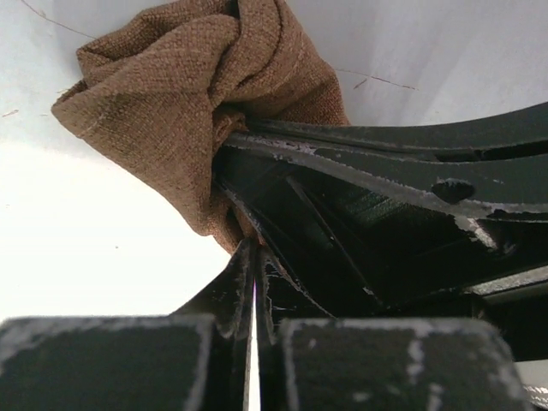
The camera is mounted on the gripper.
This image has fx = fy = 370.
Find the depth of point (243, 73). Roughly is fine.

Approximately 100 millimetres

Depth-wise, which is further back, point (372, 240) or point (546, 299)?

Point (372, 240)

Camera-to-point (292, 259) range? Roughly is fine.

Approximately 125 millimetres

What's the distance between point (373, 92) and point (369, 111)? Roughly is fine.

Approximately 9 millimetres

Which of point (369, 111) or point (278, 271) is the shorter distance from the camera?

Point (278, 271)

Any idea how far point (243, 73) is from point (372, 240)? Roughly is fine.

Approximately 63 millimetres

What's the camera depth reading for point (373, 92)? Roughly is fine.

Approximately 157 millimetres

